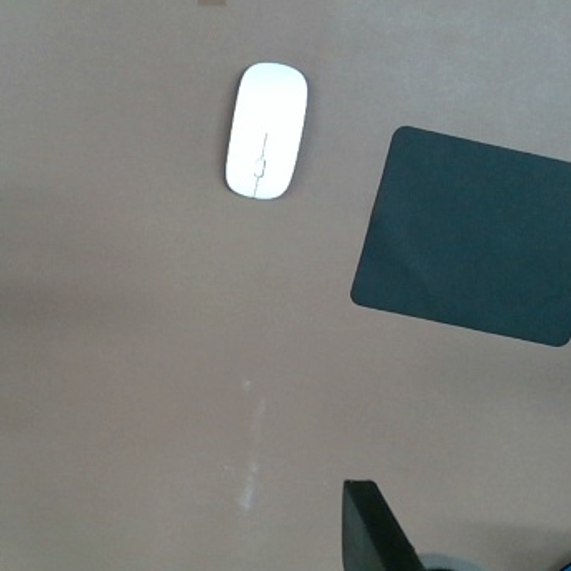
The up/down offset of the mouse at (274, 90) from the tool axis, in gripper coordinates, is 6.4in up.
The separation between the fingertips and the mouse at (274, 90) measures 16.7in.
